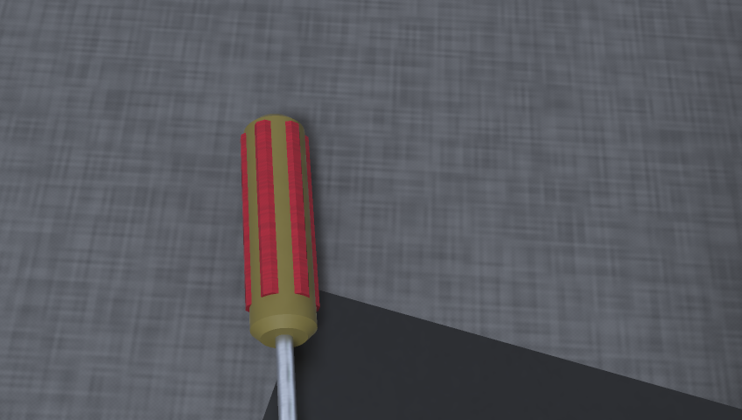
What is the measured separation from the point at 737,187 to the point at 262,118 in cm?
16.4

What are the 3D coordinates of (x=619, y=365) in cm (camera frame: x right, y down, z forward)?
(7.8, 4.8, 36.6)

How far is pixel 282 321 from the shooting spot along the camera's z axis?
346 millimetres

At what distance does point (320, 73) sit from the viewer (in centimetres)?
42.0

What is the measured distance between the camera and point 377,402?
35.6 centimetres

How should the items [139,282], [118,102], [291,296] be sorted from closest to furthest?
[291,296], [139,282], [118,102]

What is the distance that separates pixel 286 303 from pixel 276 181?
1.69 inches

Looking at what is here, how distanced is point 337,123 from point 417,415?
110mm

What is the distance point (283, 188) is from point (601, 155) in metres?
0.115

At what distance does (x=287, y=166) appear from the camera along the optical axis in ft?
1.227

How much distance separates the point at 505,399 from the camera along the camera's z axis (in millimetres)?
358

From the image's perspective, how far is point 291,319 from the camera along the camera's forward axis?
34.7 centimetres

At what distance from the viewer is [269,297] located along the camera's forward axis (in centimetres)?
35.0

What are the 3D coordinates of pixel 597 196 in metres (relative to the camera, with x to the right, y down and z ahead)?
(0.077, -0.005, 0.399)

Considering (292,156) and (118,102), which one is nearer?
(292,156)

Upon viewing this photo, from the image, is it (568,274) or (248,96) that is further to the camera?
(248,96)

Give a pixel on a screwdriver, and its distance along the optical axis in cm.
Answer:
[279,244], 35.8 cm

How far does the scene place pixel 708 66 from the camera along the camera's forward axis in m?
0.431
